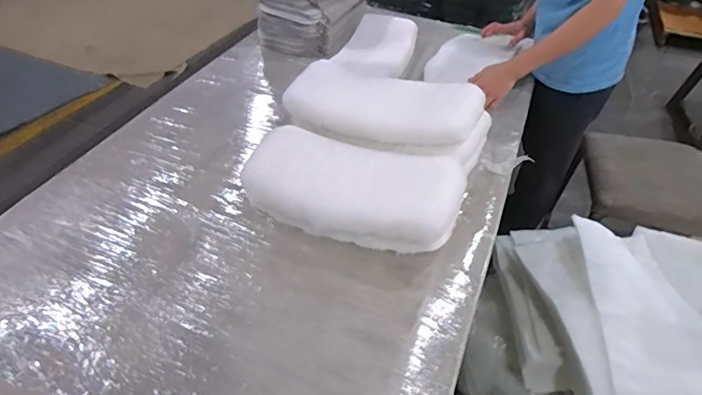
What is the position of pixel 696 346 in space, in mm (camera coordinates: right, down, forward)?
(802, 346, 1105)

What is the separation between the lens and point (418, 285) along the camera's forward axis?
93.2 cm

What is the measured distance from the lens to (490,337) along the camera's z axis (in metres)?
1.380

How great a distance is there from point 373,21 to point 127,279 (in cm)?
123.3

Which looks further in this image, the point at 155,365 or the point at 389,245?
the point at 389,245

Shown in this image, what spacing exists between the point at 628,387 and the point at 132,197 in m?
1.240

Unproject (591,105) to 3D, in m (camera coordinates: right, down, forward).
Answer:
(0.774, -0.296, 1.531)

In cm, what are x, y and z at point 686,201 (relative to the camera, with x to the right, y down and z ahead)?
(113.1, 1.4, 160.1)

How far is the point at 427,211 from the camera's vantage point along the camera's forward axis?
0.928 m

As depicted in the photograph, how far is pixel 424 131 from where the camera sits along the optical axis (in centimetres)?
104.3

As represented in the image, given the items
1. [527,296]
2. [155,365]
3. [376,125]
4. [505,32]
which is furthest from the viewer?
[505,32]

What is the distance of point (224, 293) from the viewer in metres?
0.902

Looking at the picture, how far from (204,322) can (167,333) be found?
6.4 centimetres

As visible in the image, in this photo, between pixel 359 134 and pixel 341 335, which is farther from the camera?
pixel 359 134

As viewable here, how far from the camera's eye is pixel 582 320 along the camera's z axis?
1206 mm

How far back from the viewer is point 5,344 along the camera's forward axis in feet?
2.626

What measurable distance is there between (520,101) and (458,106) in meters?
0.493

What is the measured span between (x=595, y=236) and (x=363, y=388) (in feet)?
2.799

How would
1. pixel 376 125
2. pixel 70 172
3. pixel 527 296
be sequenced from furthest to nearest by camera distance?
pixel 527 296 → pixel 70 172 → pixel 376 125

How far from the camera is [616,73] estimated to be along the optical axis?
139.0cm

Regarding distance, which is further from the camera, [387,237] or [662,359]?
[662,359]

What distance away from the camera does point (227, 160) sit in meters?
1.236

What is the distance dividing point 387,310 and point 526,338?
57.3 centimetres
